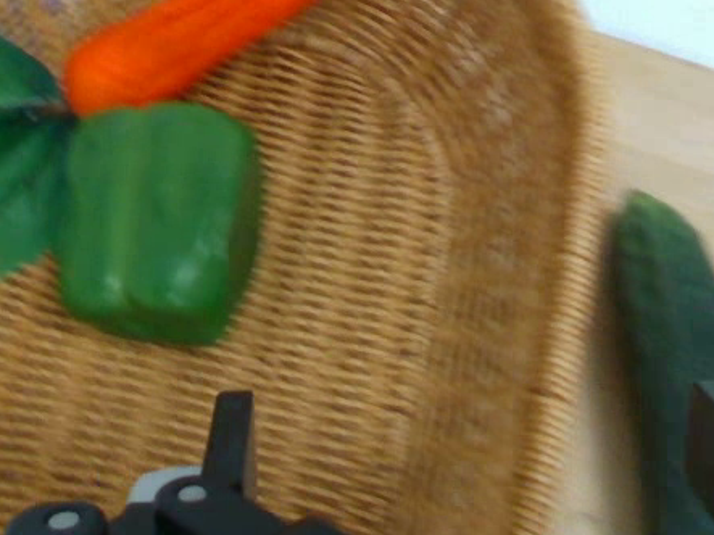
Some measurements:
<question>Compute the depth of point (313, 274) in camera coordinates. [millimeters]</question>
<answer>Approximately 368 mm</answer>
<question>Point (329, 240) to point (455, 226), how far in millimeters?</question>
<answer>Approximately 48 mm</answer>
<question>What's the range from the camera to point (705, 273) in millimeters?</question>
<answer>Approximately 338 mm</answer>
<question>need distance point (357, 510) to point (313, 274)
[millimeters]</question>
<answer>Approximately 89 mm</answer>
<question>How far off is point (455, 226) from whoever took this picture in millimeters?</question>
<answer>Approximately 369 mm</answer>
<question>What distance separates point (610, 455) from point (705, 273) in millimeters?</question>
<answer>Approximately 71 mm</answer>
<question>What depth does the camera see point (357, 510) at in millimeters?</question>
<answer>Approximately 340 mm</answer>
